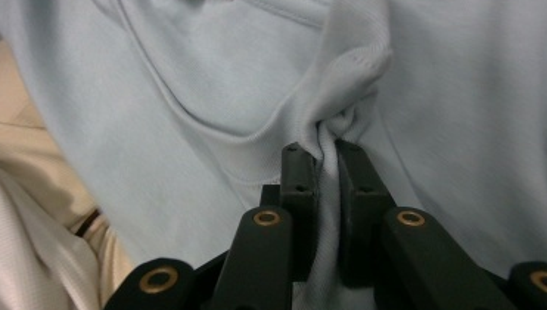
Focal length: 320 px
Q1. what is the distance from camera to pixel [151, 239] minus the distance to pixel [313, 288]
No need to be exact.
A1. approximately 6 cm

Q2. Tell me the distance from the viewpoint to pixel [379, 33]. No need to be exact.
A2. approximately 10 cm

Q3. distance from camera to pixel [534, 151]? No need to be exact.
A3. approximately 9 cm

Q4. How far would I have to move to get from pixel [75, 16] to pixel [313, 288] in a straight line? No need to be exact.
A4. approximately 19 cm

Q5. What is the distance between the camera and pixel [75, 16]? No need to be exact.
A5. approximately 18 cm

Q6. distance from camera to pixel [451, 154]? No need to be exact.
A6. approximately 10 cm

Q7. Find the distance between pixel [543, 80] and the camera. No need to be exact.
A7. approximately 10 cm

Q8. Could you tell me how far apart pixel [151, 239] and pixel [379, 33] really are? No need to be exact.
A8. approximately 13 cm

